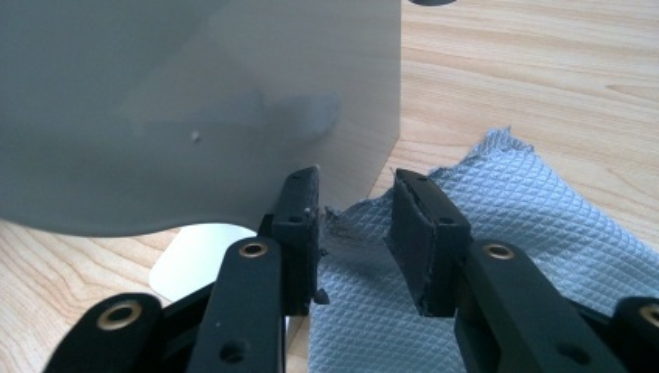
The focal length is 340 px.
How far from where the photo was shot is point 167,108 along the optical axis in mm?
71

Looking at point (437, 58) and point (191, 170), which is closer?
point (191, 170)

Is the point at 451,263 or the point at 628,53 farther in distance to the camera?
the point at 628,53

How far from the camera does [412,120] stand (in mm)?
204

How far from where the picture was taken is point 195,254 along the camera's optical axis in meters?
0.177

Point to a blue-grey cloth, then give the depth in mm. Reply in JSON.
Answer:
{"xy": [504, 202], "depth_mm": 107}

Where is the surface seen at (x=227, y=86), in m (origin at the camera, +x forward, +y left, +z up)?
(0.080, 0.024, 0.024)

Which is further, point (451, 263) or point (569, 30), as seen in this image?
point (569, 30)

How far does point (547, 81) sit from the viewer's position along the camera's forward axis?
204 millimetres

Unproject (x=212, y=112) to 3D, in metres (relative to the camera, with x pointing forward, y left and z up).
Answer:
(0.079, 0.027, 0.018)

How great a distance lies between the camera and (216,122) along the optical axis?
0.264 ft

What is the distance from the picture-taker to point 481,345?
6.5 centimetres

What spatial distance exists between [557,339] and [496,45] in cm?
23.1

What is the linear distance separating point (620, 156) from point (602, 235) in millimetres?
84

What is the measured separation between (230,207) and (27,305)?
6.56 inches

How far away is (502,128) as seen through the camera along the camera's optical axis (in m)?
0.186

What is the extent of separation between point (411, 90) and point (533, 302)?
7.16 inches

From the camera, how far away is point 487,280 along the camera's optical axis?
0.064 metres

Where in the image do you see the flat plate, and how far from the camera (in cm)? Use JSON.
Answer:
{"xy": [195, 109], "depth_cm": 7.5}
